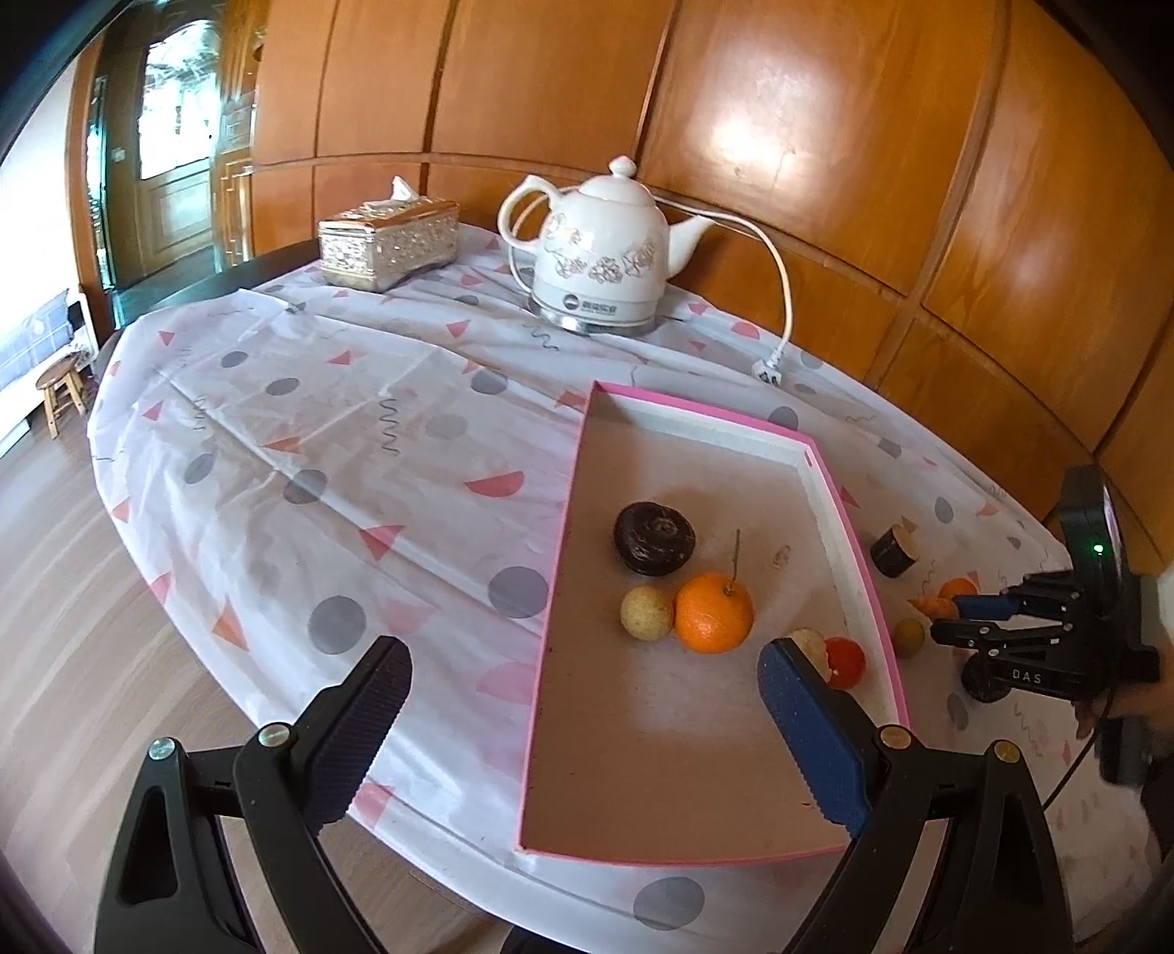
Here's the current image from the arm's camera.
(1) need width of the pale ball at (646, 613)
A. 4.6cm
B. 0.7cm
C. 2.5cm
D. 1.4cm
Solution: C. 2.5cm
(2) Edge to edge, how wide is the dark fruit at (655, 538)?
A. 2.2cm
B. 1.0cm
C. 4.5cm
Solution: C. 4.5cm
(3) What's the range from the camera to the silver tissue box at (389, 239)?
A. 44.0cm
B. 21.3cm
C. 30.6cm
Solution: A. 44.0cm
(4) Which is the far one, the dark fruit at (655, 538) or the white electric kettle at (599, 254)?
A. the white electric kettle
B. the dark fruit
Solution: A. the white electric kettle
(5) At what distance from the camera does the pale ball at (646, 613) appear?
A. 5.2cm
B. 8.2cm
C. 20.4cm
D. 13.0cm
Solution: C. 20.4cm
